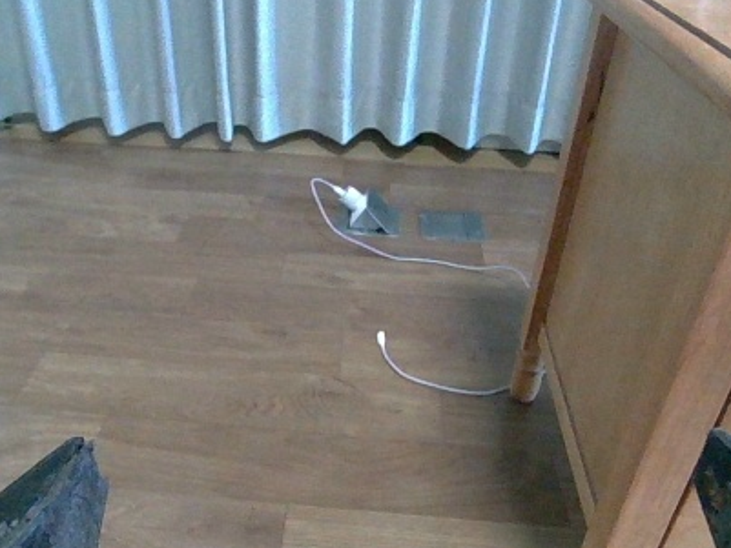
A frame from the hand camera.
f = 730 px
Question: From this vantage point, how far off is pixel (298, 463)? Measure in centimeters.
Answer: 87.9

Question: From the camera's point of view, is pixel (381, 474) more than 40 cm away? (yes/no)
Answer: Yes

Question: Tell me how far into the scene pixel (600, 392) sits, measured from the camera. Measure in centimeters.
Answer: 65.5

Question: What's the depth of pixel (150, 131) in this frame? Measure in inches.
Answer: 75.8

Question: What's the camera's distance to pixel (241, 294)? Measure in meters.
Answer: 1.225

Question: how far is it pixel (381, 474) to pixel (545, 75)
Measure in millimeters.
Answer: 1271

